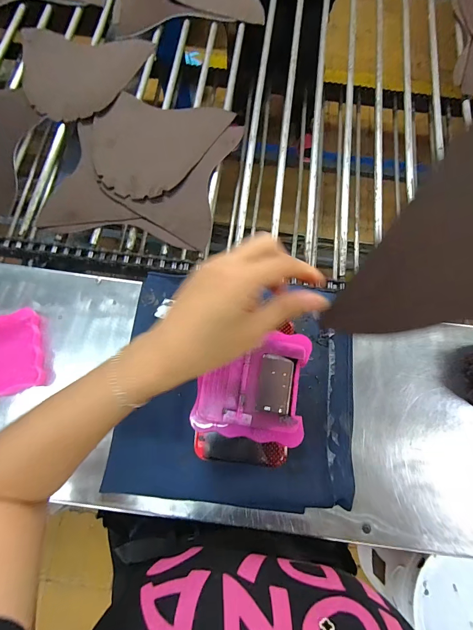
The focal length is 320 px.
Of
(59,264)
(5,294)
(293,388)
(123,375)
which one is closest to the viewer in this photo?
(123,375)

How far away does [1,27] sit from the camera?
632mm

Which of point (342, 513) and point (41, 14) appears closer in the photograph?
point (342, 513)

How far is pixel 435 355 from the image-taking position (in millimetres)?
456

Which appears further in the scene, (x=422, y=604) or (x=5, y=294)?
(x=422, y=604)

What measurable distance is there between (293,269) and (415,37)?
77.7 cm

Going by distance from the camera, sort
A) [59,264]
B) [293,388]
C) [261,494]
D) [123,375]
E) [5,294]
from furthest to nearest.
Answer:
[59,264]
[5,294]
[261,494]
[293,388]
[123,375]

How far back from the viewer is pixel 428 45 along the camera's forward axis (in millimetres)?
654

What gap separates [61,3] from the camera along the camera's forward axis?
0.648 meters

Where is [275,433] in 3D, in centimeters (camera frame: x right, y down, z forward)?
(3.7, 11.0, 29.5)

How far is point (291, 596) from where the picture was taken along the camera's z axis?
0.221 metres

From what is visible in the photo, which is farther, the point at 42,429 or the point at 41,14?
the point at 41,14

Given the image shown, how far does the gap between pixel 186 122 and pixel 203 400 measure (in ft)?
1.679

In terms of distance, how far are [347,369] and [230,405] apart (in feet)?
0.705

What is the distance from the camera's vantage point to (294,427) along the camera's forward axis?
29.7 centimetres

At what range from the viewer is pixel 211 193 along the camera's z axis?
0.539 m

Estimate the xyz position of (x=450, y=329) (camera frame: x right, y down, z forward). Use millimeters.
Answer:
(316, 22, 467)

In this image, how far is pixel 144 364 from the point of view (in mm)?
218

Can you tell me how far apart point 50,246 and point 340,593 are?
55.5cm

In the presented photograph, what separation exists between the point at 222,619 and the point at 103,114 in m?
0.703

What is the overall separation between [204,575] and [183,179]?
1.726 ft

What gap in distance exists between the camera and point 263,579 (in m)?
0.230

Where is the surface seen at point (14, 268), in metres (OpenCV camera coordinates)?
(-0.330, -0.069, 0.471)
